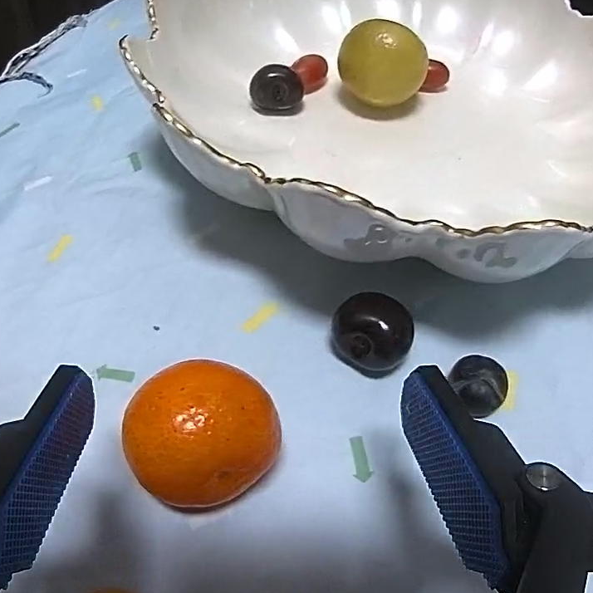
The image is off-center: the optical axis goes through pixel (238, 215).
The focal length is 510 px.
Determine the vector, in centimetres, from the camera's origin to the dark cherry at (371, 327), with components along x right, y down, z forward. -> (4.0, 3.1, 15.9)
Give three numbers, x, y, z, in centimetres: the position of the blueberry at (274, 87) relative to the camera, with axes x right, y down, z forward. -> (1.3, -7.2, 25.0)
